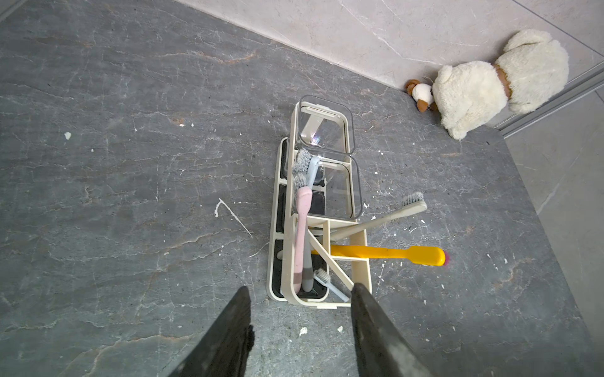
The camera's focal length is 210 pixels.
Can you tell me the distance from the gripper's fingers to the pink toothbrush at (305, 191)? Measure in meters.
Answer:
About 0.13 m straight-line.
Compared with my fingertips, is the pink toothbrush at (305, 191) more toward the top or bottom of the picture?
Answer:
The pink toothbrush at (305, 191) is nearer the top of the picture than the fingertips.
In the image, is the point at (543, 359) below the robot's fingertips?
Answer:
Yes.
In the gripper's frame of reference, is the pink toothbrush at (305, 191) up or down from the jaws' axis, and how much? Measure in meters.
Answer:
It's 0.02 m down.
